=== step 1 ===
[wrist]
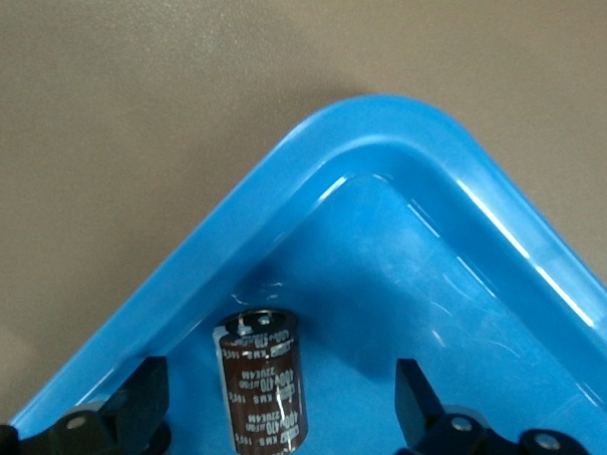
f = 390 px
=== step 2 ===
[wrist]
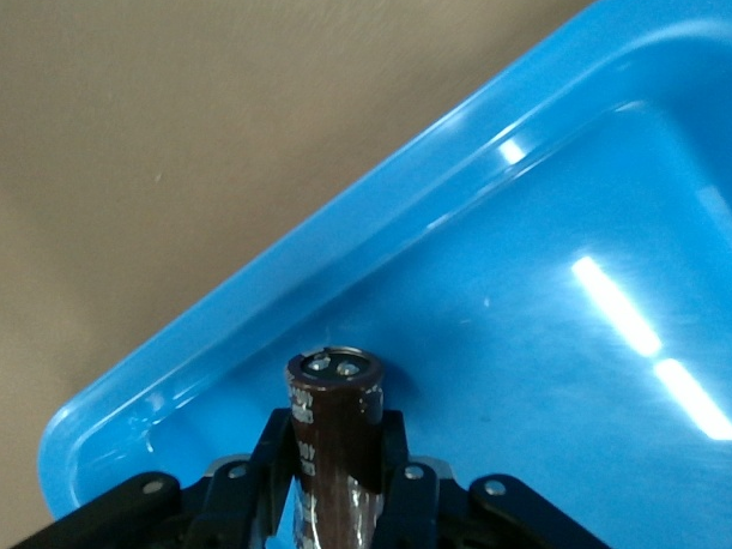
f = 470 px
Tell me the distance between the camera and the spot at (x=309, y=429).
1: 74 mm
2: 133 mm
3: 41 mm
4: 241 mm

2

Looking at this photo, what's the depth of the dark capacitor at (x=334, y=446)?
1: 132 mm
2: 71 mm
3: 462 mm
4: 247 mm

1

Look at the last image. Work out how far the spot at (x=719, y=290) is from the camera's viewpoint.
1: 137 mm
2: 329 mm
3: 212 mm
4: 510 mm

1

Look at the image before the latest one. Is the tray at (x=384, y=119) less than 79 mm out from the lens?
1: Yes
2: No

2

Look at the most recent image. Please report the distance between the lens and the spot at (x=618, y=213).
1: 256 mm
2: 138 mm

2

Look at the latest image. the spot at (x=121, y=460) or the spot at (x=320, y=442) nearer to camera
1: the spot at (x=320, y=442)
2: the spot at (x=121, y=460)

1

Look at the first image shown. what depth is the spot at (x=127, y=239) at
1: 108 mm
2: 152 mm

2

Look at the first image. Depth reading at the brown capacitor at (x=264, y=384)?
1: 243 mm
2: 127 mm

2

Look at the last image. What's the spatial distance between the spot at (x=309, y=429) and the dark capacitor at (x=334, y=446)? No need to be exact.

9 mm

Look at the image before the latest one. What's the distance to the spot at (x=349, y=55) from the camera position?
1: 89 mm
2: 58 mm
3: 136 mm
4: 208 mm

3

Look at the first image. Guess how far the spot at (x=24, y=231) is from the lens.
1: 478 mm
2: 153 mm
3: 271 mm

2

